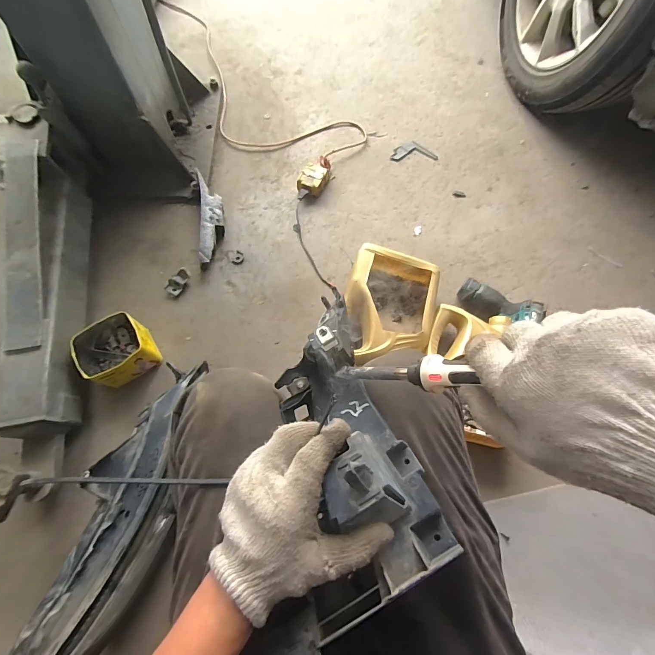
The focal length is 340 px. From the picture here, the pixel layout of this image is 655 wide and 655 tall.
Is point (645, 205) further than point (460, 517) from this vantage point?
Yes

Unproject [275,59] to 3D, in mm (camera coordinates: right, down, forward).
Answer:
(-184, -963, 1248)

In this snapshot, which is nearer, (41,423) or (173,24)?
(41,423)

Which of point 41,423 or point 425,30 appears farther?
point 425,30

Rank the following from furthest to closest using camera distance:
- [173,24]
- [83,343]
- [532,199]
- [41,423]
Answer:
[173,24] > [532,199] > [83,343] > [41,423]

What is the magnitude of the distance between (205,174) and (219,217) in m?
0.204

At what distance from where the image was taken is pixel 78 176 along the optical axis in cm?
88.4

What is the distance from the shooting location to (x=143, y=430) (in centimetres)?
61.2

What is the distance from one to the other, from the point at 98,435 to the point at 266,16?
5.225 ft

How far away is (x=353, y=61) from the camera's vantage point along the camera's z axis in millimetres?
1238

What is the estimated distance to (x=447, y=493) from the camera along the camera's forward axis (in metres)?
0.311

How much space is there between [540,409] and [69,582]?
2.292 feet

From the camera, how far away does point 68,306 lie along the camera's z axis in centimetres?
76.4

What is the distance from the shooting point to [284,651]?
26.1 centimetres

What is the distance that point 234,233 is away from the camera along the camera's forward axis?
946mm

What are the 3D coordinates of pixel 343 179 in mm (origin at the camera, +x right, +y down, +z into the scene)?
(49, -444, 1027)

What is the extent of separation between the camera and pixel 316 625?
0.260 meters

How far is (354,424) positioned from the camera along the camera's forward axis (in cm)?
32.9

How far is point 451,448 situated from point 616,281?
936 millimetres

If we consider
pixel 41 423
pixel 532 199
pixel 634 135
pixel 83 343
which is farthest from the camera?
pixel 634 135

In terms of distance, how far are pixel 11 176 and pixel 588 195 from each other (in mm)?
1486

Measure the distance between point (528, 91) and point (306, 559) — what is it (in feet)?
4.639

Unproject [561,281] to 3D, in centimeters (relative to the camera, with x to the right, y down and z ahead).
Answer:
(63.0, -12.0, 89.2)
